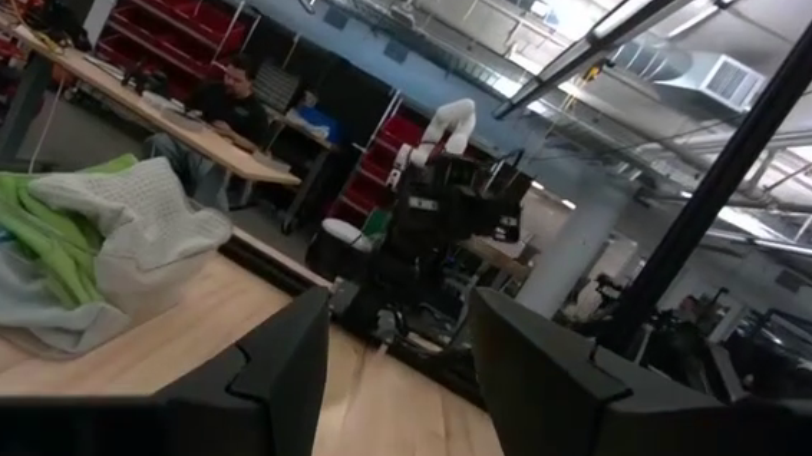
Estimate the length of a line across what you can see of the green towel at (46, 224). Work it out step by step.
Actual span: about 13.5 cm
Edges: (6, 173), (99, 292)
Span in pixels = sqrt((99 - 6)^2 + (292 - 173)^2) = 151 px
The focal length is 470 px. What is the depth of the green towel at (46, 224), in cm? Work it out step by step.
Depth = focal length * actual span / span in pixels = 470 * 13.5 / 151 = 42.0 cm
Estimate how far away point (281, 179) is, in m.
2.324
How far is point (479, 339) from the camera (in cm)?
10.0
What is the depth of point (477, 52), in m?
4.653
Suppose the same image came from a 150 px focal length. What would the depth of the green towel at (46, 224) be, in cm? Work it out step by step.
Depth = focal length * actual span / span in pixels = 150 * 13.5 / 151 = 13.4 cm
